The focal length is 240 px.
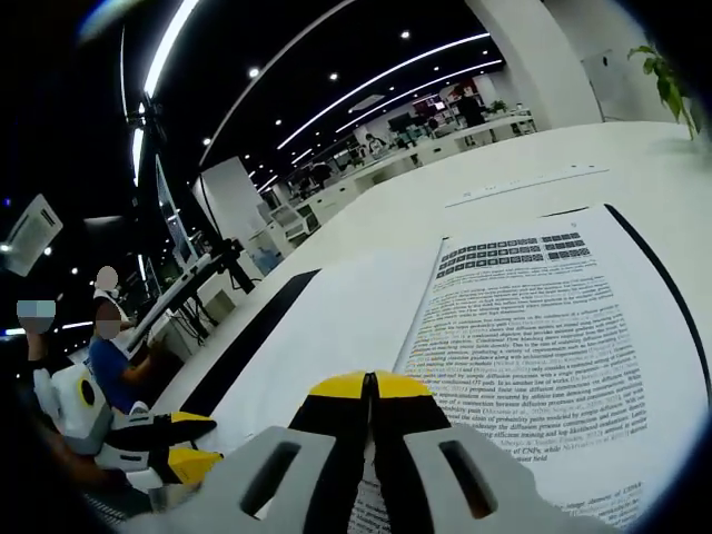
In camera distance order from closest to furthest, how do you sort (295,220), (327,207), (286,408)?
(286,408)
(327,207)
(295,220)

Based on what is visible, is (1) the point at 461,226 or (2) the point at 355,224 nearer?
(1) the point at 461,226

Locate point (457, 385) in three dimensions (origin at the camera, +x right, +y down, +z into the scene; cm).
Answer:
(4.5, 5.5, 9.9)

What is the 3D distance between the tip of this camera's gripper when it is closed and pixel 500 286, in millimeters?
101

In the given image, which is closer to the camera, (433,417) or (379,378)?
(433,417)

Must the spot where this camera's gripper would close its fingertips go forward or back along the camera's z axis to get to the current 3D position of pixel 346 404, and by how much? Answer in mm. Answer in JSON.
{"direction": "back", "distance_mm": 48}

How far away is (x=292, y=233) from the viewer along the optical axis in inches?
124.84

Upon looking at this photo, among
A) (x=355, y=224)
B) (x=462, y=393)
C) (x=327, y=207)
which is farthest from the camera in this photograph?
(x=327, y=207)

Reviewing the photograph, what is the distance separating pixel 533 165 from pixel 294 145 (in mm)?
6160

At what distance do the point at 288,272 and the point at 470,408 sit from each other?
1.476 ft

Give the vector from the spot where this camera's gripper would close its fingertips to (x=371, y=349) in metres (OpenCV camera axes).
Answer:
(0.000, -0.009, 0.030)

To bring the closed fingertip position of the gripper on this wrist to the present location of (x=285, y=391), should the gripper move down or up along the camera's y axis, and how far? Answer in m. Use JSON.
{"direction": "down", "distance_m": 0.031}

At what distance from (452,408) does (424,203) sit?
386 millimetres

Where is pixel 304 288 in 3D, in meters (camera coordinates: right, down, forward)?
(-0.092, 0.024, 0.346)

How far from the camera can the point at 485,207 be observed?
0.272m

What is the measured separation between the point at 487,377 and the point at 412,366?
45 mm

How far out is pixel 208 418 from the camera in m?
0.157

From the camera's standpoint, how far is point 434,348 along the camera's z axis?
0.128m

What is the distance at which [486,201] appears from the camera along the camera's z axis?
285 mm

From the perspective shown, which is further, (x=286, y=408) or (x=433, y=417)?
(x=286, y=408)

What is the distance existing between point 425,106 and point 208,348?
5.159 m

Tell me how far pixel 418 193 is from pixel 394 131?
5.417m

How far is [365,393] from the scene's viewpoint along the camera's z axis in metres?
0.093

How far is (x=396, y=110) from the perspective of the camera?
5233 millimetres

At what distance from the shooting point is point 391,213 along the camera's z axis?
1.538ft

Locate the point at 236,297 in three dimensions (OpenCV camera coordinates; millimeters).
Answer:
(-1087, 211, 1766)

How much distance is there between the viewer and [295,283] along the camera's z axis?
39.3 cm
